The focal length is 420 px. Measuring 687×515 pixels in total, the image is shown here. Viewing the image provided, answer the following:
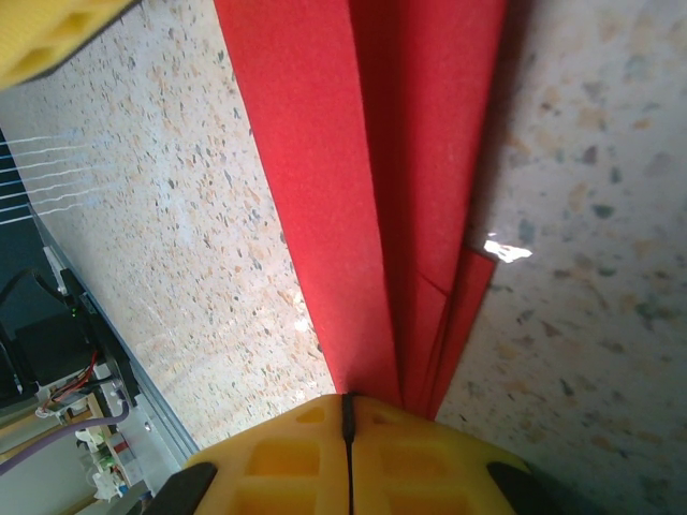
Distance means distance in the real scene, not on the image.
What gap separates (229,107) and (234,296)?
5.8 cm

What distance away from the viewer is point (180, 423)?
28.2 cm

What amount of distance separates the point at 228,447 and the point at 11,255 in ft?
2.472

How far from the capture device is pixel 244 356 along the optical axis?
14.1 cm

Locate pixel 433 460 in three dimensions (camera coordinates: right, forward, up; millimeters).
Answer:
(14, 67, -32)

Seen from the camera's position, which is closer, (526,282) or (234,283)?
(526,282)

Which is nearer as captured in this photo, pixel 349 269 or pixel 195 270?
pixel 349 269

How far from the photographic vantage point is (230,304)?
0.438ft

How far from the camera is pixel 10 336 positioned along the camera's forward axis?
15.85 inches

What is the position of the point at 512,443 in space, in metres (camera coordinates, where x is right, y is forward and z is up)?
(0.026, 0.064, -0.028)

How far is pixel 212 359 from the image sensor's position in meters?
0.172

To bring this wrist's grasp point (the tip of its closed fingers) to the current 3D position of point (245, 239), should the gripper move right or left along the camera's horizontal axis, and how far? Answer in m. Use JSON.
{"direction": "left", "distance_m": 0.027}

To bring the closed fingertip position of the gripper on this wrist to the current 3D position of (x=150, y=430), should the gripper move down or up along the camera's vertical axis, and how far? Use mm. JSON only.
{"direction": "down", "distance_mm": 121}

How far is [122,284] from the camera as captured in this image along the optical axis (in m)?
0.264

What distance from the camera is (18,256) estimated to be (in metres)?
0.643

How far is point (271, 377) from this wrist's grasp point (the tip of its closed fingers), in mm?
43

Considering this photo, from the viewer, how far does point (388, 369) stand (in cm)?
7.6

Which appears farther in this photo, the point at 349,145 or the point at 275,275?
the point at 275,275

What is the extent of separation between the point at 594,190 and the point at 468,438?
0.045 m

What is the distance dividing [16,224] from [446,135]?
2.513 feet

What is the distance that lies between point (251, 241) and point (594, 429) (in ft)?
0.266

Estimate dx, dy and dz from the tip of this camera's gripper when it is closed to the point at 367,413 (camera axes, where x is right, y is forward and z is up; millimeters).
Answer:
(3, -15, 6)

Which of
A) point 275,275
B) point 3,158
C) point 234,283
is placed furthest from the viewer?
point 3,158

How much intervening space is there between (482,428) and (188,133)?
0.099m

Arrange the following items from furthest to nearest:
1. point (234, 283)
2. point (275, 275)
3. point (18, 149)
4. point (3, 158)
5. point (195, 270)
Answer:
point (3, 158), point (18, 149), point (195, 270), point (234, 283), point (275, 275)

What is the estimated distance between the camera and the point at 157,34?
4.16 inches

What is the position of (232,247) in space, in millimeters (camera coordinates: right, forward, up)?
(-31, 116, 4)
